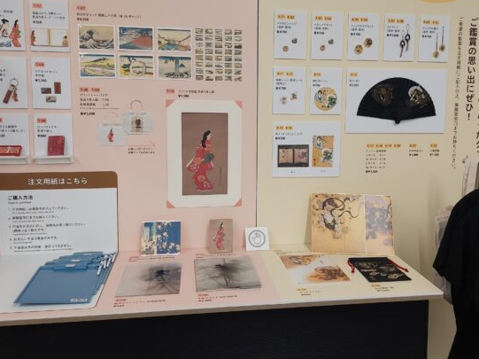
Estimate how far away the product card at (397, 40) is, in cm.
216.1
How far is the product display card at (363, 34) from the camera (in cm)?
213.3
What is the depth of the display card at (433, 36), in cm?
218.8
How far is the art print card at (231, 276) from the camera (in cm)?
181.6
